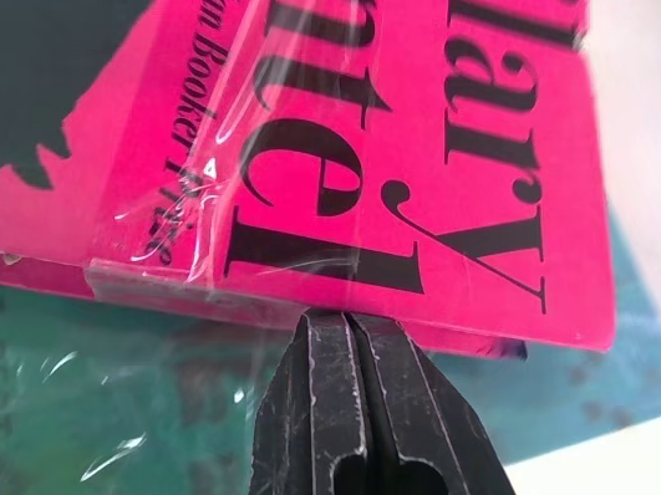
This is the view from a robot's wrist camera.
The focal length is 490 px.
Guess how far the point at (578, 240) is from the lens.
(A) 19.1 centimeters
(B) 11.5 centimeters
B
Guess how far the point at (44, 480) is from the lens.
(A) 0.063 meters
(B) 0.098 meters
B
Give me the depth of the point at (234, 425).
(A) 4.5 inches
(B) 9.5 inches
A
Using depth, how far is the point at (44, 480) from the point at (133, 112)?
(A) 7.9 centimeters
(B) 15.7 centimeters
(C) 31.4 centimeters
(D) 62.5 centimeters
A
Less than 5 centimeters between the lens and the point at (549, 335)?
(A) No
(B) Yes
A
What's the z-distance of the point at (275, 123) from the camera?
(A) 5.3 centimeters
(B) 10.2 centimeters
B
